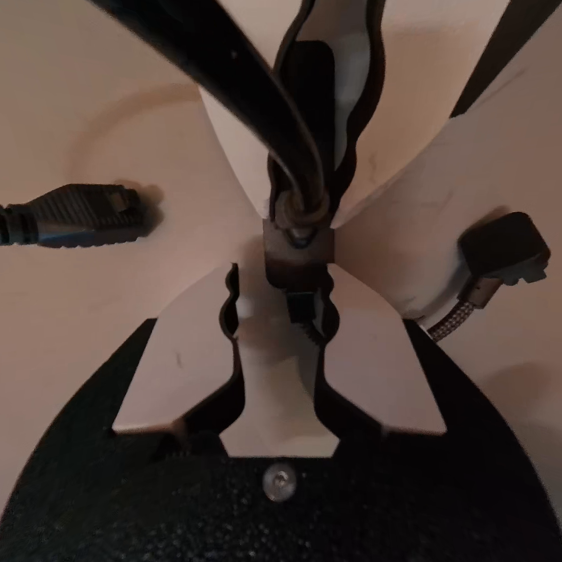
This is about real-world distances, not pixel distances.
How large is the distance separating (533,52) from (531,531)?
224 mm

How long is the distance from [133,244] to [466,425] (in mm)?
181

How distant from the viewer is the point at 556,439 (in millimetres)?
202

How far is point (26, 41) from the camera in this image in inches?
6.02

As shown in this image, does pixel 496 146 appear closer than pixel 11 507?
No

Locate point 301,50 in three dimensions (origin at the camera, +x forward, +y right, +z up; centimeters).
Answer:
(13.4, 0.9, 10.7)

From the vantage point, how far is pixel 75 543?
4.1cm

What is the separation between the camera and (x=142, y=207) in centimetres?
16.9

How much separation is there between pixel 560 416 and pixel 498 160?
18.7 centimetres

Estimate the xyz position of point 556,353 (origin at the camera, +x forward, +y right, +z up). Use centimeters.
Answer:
(19.0, 18.9, -5.0)

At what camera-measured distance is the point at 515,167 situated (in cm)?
16.9

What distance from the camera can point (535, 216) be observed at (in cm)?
17.4

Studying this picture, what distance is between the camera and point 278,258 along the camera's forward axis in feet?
0.467

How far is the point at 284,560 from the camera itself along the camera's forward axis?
3.9 cm

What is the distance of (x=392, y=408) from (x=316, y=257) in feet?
0.286

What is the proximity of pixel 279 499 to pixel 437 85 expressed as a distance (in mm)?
102

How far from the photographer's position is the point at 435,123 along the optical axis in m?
0.082

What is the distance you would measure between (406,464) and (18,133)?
0.235m

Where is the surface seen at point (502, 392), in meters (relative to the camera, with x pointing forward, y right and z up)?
(0.195, 0.156, -0.079)
